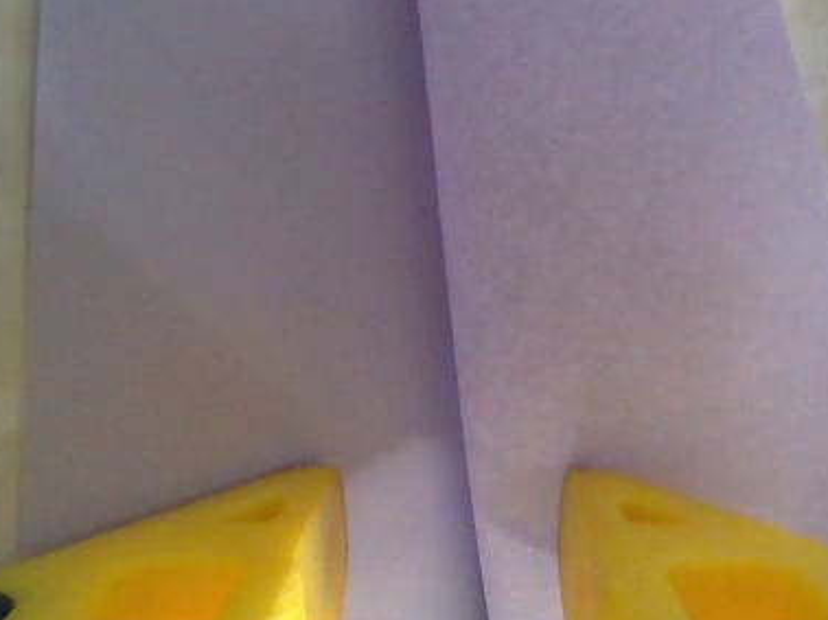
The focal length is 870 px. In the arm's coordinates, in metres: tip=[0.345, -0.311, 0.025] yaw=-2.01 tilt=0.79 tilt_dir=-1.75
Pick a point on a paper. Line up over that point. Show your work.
Paper: pixel (590, 101)
Where the gripper would land: (392, 473)
Gap right in the image ≈ 0.008 m
Gap up in the image ≈ 0.045 m
Image right, in the arm's axes = (cos(yaw), sin(yaw)) = (cos(-2.01), sin(-2.01)) = (-0.425, -0.905)
Image up, in the arm's axes = (-sin(yaw), cos(yaw)) = (0.905, -0.425)
Move = gap right · image right + gap up · image up = 0.008 · (-0.425, -0.905) + 0.045 · (0.905, -0.425) = (0.037, -0.026) m
Target = tip + move = (0.345, -0.311) + (0.037, -0.026) = (0.382, -0.337) m
Distance to move = √(0.037² + (-0.026)²) = 0.045 m
Lined up to begin with (within 0.02 m)? 0.045 ≥ 0.02, so no
